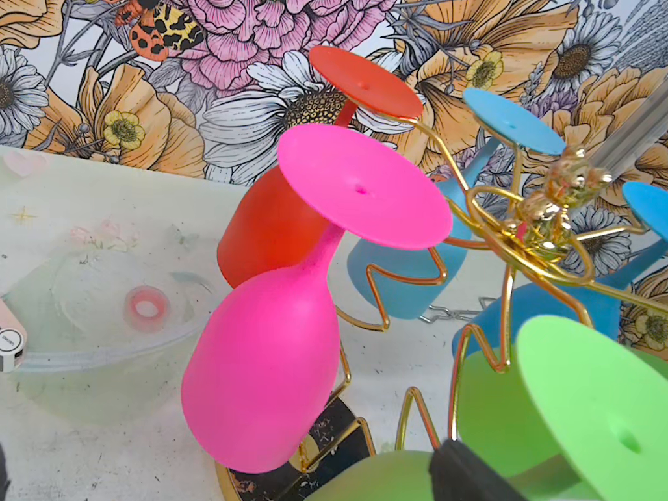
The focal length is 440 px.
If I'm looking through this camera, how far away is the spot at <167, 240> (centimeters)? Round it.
53 cm.
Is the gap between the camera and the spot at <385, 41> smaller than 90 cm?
Yes.
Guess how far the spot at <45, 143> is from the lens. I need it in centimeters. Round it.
53 cm.
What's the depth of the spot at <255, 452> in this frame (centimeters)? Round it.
24 cm.
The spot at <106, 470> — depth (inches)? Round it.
13 in.
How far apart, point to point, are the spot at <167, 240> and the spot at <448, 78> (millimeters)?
473 mm.
